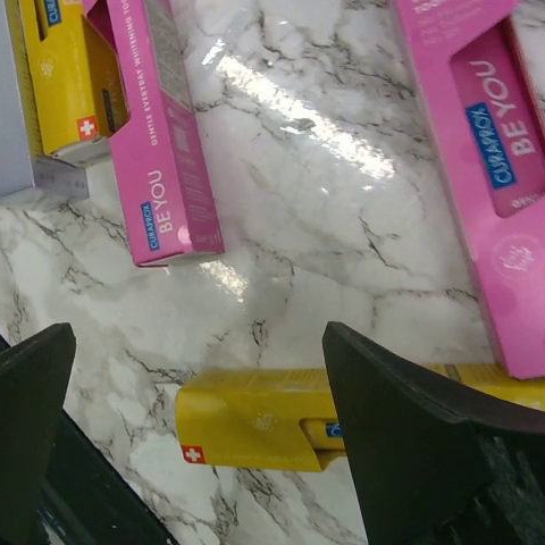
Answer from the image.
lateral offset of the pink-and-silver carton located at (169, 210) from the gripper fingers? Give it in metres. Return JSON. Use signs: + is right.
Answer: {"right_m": -0.013}
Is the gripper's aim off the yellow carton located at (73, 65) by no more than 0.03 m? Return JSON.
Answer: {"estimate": false}
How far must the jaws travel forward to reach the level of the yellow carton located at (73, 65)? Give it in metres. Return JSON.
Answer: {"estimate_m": 0.138}
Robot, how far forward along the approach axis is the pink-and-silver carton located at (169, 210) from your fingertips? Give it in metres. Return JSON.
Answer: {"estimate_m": 0.069}
